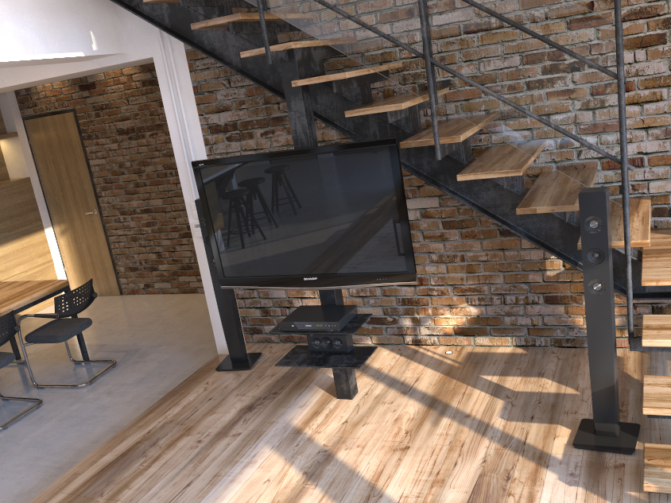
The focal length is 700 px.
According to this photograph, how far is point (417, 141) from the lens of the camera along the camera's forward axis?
11.3ft

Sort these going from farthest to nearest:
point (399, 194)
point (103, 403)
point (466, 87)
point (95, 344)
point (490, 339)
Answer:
point (95, 344)
point (103, 403)
point (490, 339)
point (399, 194)
point (466, 87)

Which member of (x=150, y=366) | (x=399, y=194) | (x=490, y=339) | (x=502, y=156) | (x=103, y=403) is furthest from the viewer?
(x=150, y=366)

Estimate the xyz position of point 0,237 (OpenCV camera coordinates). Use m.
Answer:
(-3.61, -0.15, 7.53)

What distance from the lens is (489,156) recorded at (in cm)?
383

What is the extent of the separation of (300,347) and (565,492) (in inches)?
67.4

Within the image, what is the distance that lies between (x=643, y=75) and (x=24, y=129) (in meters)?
6.58

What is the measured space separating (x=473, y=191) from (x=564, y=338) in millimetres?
1209

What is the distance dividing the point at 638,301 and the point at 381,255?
163cm

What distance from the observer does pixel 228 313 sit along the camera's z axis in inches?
190

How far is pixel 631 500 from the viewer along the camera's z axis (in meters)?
2.88

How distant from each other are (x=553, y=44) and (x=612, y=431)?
1.77 m

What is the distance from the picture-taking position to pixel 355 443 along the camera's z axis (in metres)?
3.65

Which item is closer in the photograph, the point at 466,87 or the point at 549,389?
the point at 466,87

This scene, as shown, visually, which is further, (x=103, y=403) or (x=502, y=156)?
(x=103, y=403)

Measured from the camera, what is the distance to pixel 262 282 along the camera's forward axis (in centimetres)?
399

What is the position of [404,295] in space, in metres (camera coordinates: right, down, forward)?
(0.46, 0.30, 4.72)

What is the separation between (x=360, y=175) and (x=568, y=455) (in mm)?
1664

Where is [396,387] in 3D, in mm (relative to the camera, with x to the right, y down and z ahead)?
(365, 818, 4218)

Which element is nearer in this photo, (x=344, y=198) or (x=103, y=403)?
(x=344, y=198)

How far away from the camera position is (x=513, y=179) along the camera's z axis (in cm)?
368

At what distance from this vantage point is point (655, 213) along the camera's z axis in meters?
3.97

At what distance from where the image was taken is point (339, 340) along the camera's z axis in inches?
155
